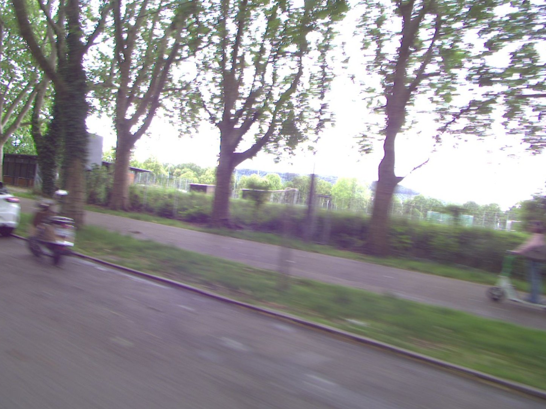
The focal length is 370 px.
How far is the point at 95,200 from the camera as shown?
76.7 feet

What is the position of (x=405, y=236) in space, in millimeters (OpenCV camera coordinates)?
(5027, 1194, 14175)

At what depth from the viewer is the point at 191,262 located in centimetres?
874

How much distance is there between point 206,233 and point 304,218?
5164mm

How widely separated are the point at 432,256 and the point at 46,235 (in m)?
12.6

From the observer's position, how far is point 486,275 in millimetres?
10982

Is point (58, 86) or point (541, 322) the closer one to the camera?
point (541, 322)

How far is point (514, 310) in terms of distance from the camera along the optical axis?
7596 mm

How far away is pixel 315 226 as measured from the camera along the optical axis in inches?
617

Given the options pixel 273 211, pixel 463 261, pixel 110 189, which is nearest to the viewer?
pixel 463 261

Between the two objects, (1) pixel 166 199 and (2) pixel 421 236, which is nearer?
(2) pixel 421 236

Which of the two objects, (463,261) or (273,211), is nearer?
(463,261)

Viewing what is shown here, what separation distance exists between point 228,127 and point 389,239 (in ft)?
27.6

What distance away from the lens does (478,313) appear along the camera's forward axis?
6.97 meters

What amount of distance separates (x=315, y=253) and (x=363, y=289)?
4.95 metres

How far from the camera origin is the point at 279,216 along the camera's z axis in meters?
17.8

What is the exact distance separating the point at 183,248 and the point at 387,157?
7.64 m

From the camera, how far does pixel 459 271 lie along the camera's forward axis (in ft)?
37.2

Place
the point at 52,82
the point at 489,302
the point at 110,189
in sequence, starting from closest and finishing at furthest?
the point at 489,302 → the point at 52,82 → the point at 110,189

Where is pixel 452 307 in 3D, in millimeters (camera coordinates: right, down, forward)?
(3540, 1955, 7348)

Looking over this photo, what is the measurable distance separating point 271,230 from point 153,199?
1025cm

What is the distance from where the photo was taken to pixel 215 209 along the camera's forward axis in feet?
55.1

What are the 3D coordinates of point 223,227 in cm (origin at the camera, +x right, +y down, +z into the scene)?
(-225, 98, 1666)
